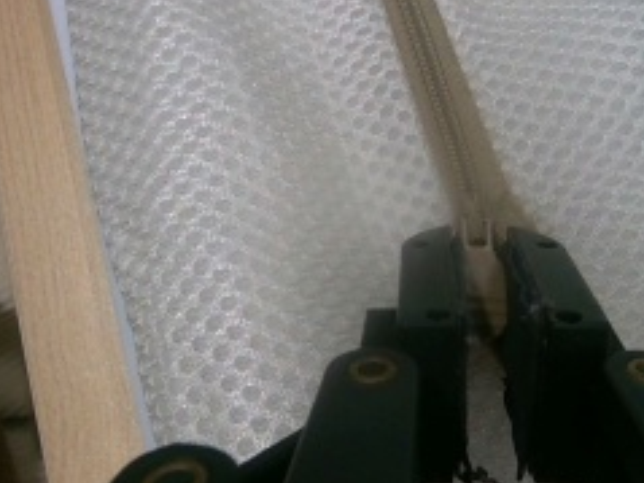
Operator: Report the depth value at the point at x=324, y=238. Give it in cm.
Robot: 12.8cm
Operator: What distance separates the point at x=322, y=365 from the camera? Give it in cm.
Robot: 10.4cm
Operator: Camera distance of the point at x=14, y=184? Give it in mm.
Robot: 153mm
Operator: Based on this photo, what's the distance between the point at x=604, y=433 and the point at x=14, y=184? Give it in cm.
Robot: 14.2cm
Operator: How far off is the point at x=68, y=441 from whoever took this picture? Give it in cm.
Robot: 13.4cm
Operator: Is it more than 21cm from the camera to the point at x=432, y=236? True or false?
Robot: false
